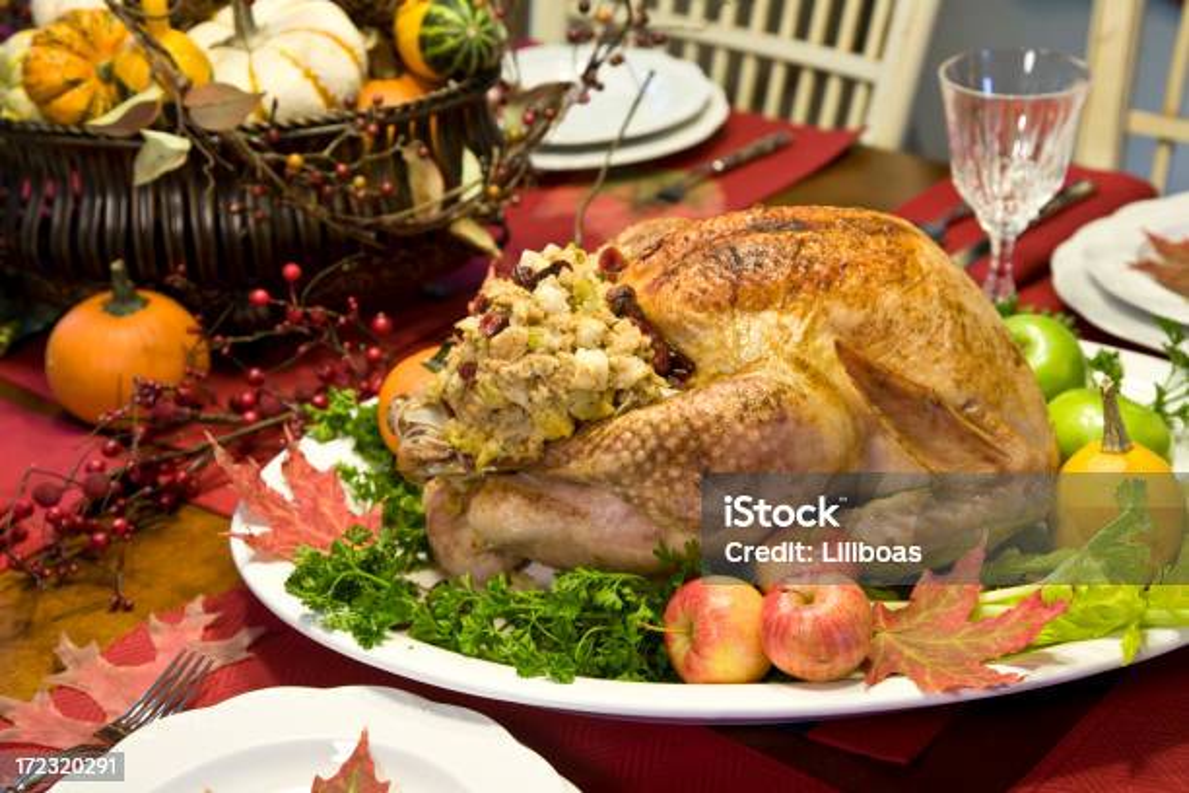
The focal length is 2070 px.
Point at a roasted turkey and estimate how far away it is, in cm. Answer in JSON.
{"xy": [768, 387], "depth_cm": 104.9}
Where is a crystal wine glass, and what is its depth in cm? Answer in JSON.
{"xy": [1011, 140], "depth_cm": 142.3}
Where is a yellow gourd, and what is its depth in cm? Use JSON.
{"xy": [1104, 482], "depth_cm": 111.1}
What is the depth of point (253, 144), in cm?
132.5
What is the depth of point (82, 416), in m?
1.334
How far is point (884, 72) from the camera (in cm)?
201.0
